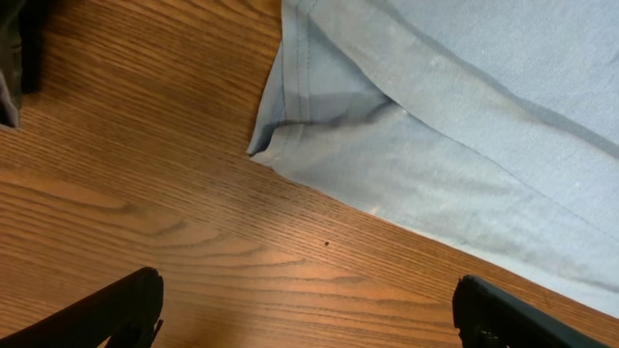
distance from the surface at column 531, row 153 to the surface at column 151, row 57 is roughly 9.7 inches
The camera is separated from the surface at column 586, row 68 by 7.2 inches.
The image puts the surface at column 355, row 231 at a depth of 9.0 inches.
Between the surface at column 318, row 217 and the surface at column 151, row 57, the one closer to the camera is the surface at column 151, row 57.
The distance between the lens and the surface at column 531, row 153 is 8.0 inches.
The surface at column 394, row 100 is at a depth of 7.3 inches.
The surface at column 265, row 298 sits 10.0 inches from the camera.
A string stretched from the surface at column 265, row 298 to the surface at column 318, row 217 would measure 3.4 inches.
